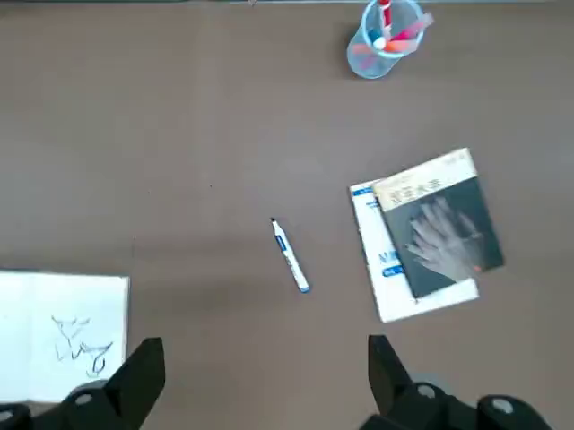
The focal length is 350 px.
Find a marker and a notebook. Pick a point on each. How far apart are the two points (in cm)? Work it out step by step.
Marker: pixel (280, 235), depth ≈ 58.1 cm
Notebook: pixel (435, 212), depth ≈ 56.9 cm
Difference in the image plane ≈ 25.8 cm
Depth difference = 58.1 - 56.9 = 1.2 cm
Total distance = √(difference in the image plane² + depth difference²) = √(25.8² + 1.2²) = 25.8 cm
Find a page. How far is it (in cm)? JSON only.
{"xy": [14, 284], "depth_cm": 55.2}
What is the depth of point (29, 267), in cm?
56.6
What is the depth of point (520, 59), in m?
0.592
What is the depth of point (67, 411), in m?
0.092
